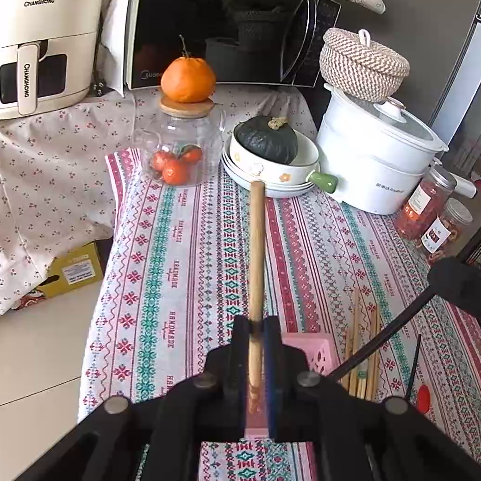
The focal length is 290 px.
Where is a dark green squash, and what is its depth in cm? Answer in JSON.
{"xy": [268, 138], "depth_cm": 40.3}
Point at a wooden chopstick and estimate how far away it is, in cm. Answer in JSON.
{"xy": [258, 316], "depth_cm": 12.4}
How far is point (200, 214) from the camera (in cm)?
40.1
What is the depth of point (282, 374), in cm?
8.2
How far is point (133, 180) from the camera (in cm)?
43.1
